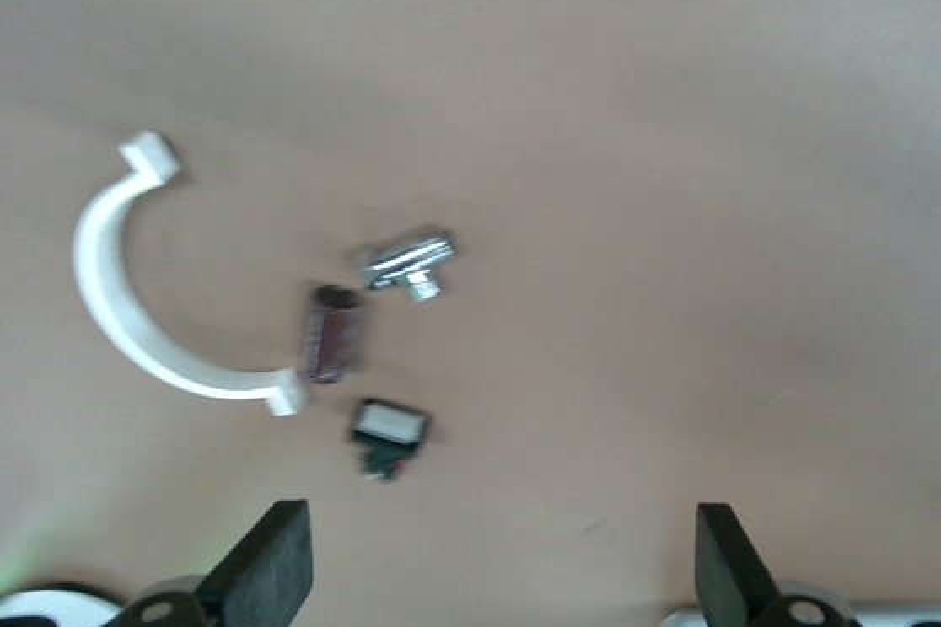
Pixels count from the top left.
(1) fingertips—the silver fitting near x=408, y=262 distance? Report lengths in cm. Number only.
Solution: 25.6
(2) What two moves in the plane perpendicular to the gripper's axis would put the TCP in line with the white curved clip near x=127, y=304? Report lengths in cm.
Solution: left by 27.1, then up by 3.0
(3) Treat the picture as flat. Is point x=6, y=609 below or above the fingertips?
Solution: below
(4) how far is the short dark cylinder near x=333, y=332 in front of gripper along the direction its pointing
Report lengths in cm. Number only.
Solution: 25.3
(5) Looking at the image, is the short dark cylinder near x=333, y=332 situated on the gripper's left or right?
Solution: left
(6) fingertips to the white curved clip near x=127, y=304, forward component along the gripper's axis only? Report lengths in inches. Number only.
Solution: 10.8
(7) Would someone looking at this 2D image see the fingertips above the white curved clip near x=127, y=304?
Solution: no
